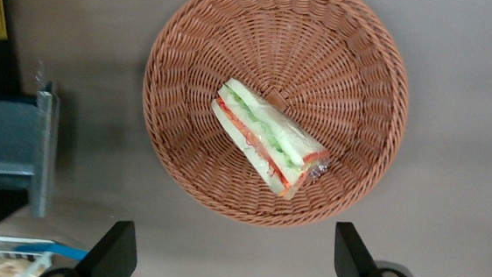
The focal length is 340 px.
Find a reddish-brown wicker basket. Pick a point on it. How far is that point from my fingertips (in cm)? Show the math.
Where the fingertips would meet: pixel (238, 226), depth ≈ 16.3 cm
Reddish-brown wicker basket: pixel (192, 17), depth ≈ 36.4 cm
Ahead = object depth - fingertip depth = 36.4 - 16.3 = 20.1 cm
Right of the fingertips ≈ -6.4 cm
Down from the fingertips ≈ -15.9 cm
Straight-line distance = sqrt(ahead^2 + right^2 + down^2) = sqrt(20.1^2 + (-6.4)^2 + (-15.9)^2) = 26.4 cm
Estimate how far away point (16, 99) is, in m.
0.39
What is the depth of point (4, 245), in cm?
52.1
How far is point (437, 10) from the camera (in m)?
0.38
